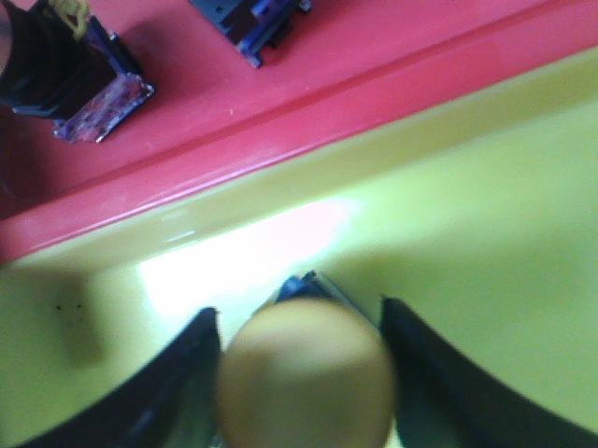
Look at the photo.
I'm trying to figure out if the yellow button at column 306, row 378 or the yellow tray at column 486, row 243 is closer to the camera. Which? The yellow button.
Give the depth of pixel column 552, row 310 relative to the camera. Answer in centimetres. Approx. 15.7 centimetres.
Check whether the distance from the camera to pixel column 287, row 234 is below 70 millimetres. No.
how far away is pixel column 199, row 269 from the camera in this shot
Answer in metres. Approx. 0.178 metres.
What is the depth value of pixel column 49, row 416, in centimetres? Approx. 17.1 centimetres.
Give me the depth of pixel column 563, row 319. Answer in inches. Approx. 6.1 inches.
